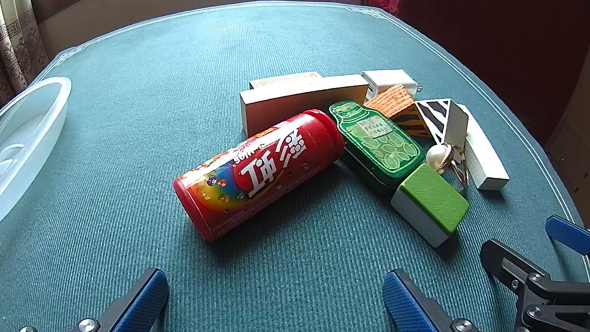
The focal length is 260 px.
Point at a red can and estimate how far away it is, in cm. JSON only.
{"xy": [244, 179], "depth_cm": 11.5}
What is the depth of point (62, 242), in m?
0.119
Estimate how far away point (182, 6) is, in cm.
54.6
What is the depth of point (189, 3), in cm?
54.4
